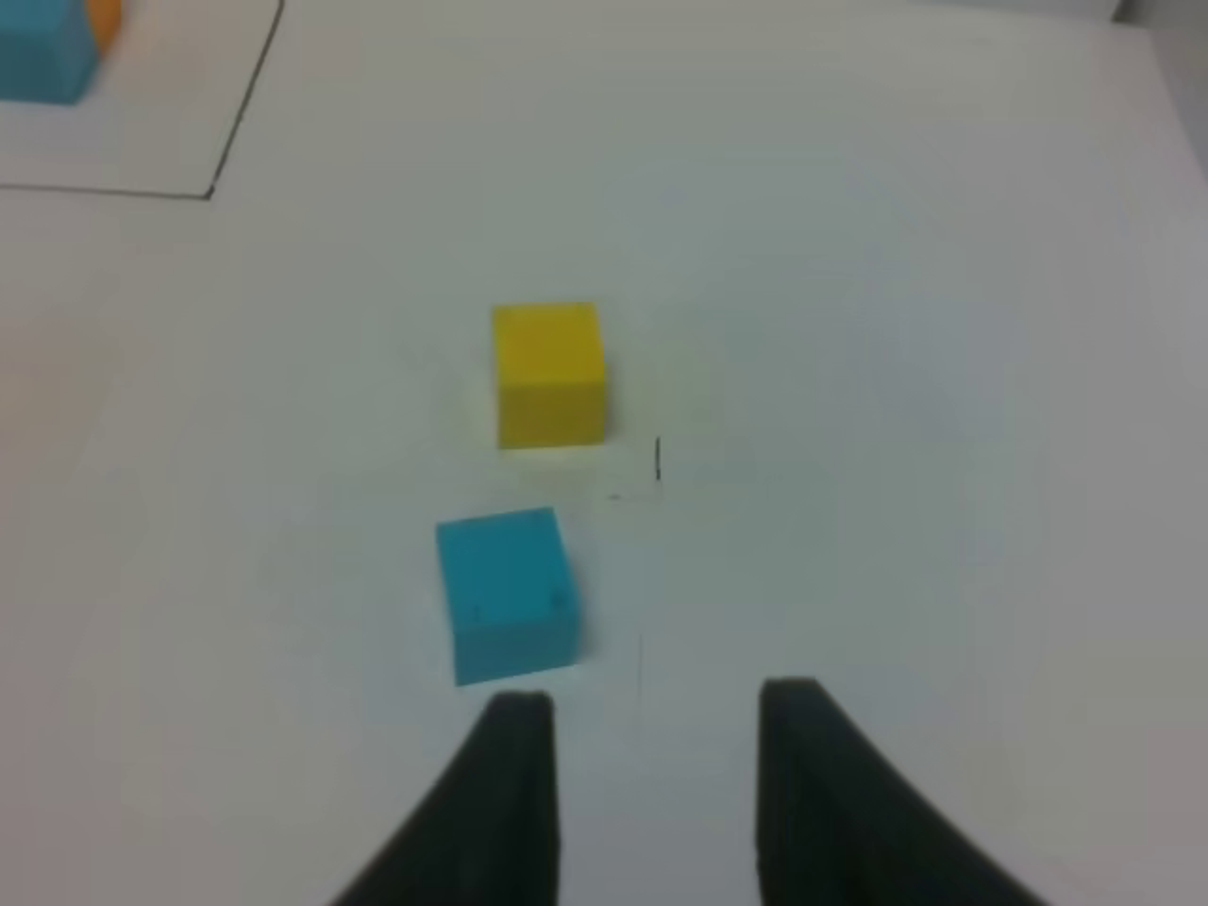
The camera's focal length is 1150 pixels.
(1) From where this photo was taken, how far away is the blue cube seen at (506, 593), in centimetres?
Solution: approximately 36.4 cm
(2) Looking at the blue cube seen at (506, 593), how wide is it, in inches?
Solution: approximately 1.6 in
